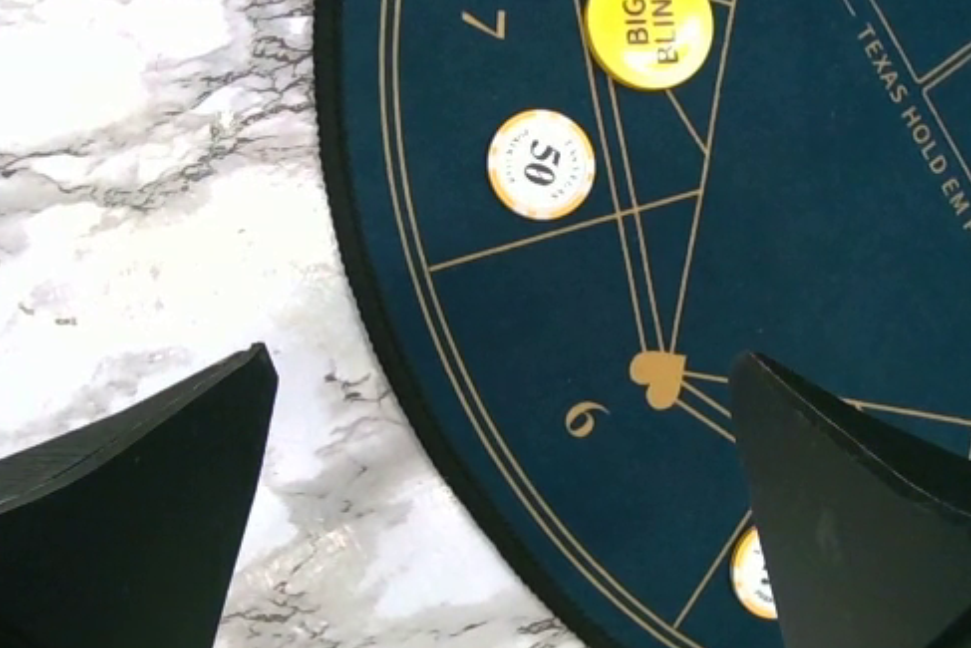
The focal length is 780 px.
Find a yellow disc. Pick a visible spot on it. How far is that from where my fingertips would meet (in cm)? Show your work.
Where the fingertips would meet: at (499, 371), depth: about 14.9 cm
Yellow disc: at (648, 20), depth: about 29.3 cm
Forward = object depth - fingertip depth = 29.3 - 14.9 = 14.4 cm
Right of the fingertips: about 5.0 cm
Down from the fingertips: about -11.3 cm
Straight-line distance = sqrt(forward^2 + right^2 + down^2) = sqrt(14.4^2 + 5.0^2 + (-11.3)^2) = 19.0 cm
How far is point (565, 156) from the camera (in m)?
0.289
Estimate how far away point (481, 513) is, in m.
0.286
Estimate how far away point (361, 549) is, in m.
0.279
